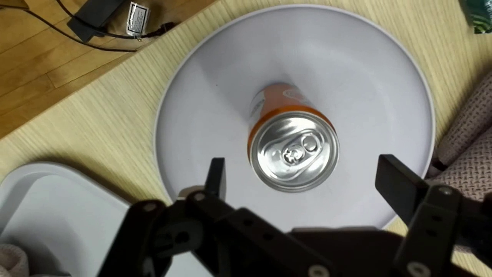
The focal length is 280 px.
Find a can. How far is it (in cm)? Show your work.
Pixel: (293, 139)
Edge pixels: (255, 172), (318, 110)
Apparent size = √((318 − 255)² + (172 − 110)²) = 88 px
Physical size ≈ 5.3 cm
Distance from the camera = focal length × physical size ÷ apparent size = 280 × 5.3 ÷ 88 = 16.9 cm
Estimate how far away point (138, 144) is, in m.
0.28
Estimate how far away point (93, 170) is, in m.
0.29
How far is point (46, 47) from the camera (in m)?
0.94
